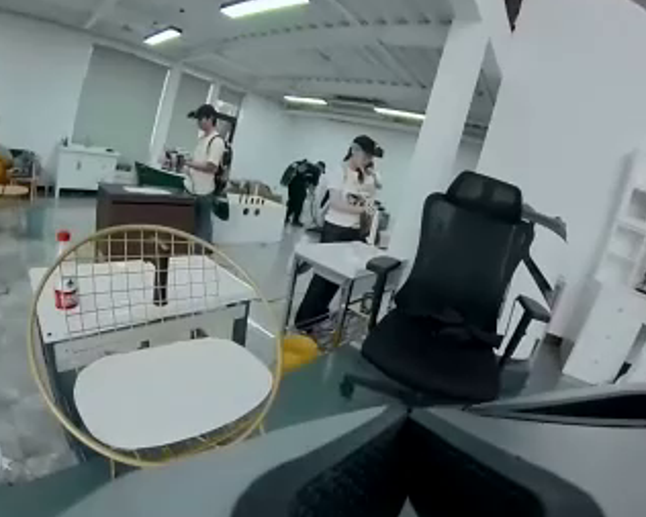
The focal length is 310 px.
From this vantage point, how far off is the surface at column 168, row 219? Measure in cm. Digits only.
267.1
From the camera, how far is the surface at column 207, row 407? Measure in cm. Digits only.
58.7
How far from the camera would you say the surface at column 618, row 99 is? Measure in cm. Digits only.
167.6
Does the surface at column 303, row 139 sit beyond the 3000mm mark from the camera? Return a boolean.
true
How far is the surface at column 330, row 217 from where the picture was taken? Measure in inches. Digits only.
89.3
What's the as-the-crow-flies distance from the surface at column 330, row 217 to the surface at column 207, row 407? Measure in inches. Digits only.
71.0
